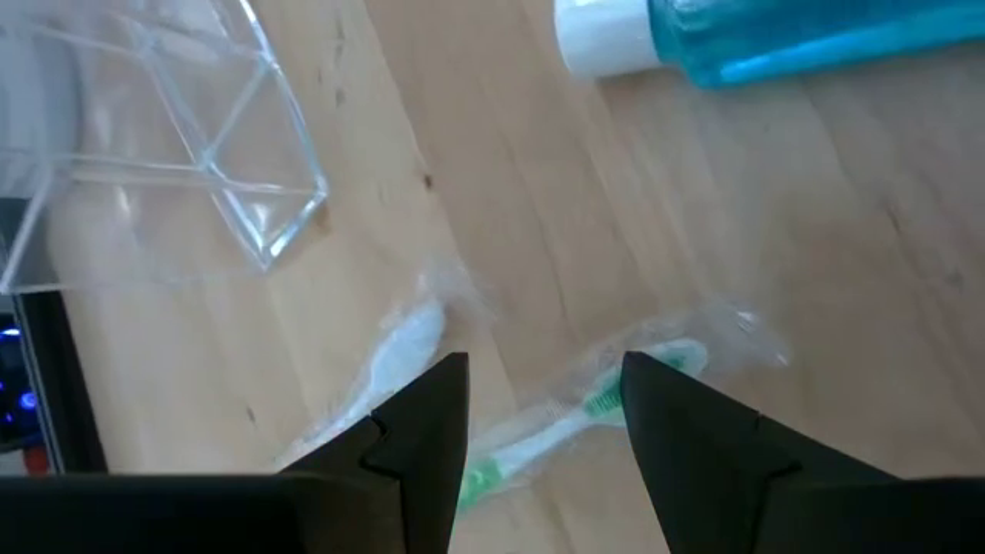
How far forward, along the gripper's axis, is the green toothbrush @ <682, 353> from the tips of the jaws? approximately 10 millimeters
how far left or right do the fingers have to go to be in line with the green toothbrush @ <682, 353> 34 millimeters to the right
